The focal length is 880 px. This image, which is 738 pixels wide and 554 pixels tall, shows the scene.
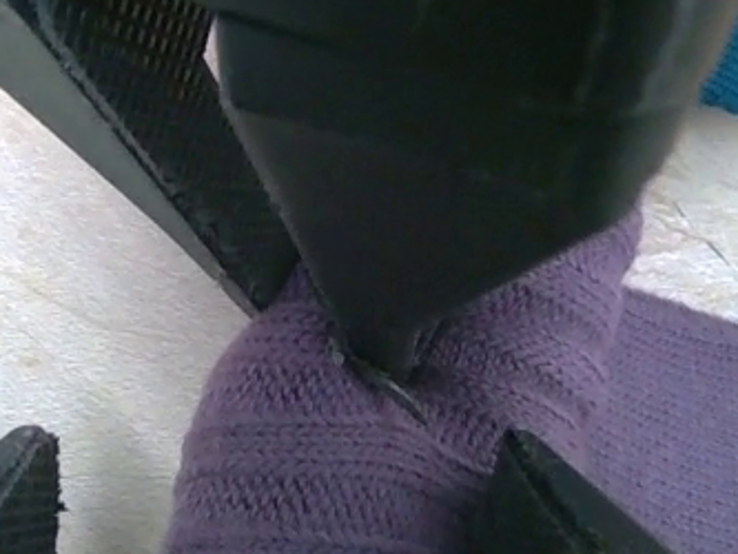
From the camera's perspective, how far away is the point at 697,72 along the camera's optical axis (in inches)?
1.35

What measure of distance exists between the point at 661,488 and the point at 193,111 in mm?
105

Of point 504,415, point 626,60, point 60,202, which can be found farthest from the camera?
point 60,202

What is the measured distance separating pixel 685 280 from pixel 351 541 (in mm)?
103

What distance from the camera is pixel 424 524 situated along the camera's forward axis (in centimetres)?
8.8

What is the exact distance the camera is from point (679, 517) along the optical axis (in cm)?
14.1

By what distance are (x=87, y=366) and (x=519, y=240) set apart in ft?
0.297

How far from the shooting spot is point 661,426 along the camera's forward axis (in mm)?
147

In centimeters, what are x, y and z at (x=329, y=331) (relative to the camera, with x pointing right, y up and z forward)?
(-0.4, -0.5, 9.2)

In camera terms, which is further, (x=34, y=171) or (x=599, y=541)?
(x=34, y=171)

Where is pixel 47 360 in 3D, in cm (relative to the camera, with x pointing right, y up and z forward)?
(-4.6, -1.2, 12.2)

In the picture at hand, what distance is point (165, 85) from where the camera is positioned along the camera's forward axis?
0.064m

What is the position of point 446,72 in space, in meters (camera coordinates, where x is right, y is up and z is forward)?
(0.003, 0.009, 0.036)

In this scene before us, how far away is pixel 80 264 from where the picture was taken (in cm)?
12.9

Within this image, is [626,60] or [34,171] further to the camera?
[34,171]

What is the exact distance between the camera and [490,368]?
10.1 centimetres

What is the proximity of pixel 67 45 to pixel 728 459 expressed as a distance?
0.417ft

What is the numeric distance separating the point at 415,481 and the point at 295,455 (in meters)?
0.012

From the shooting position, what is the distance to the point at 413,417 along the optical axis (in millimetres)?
95

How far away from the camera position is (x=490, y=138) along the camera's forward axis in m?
0.039

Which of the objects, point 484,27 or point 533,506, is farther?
point 533,506

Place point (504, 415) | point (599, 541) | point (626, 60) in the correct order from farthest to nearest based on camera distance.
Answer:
point (504, 415), point (599, 541), point (626, 60)
